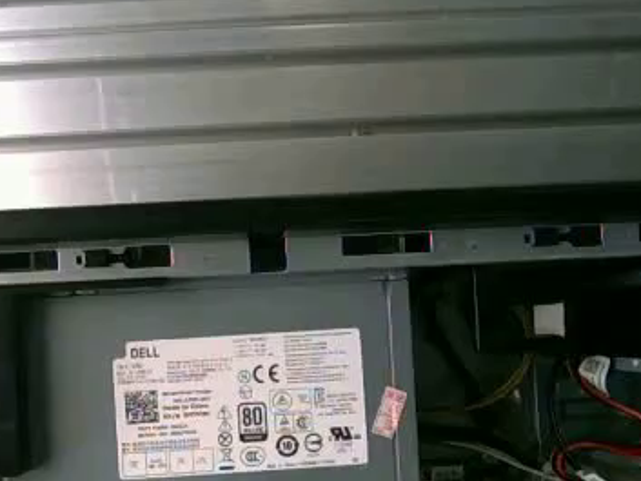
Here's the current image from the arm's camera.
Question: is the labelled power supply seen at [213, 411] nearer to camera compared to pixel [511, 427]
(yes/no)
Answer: yes

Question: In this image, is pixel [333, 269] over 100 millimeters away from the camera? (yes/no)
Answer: yes

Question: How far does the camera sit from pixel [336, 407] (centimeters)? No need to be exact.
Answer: Depth: 22 centimeters.

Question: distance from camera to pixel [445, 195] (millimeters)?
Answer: It's 225 millimeters away.

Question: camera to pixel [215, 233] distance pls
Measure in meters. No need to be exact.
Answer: Depth: 0.21 meters.

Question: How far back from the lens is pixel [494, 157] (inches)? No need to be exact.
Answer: Roughly 16 inches from the viewpoint.

